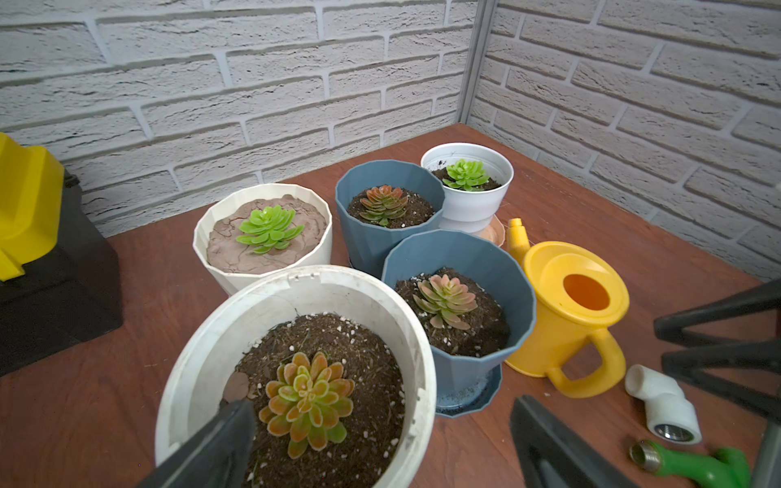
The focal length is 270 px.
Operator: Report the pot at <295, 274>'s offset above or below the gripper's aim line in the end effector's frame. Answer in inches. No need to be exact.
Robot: Move 1in down.
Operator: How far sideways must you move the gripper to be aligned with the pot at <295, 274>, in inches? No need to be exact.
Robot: 3in to the left, approximately.
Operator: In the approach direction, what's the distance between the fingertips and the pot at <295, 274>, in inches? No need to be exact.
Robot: The pot at <295, 274> is 5in ahead.
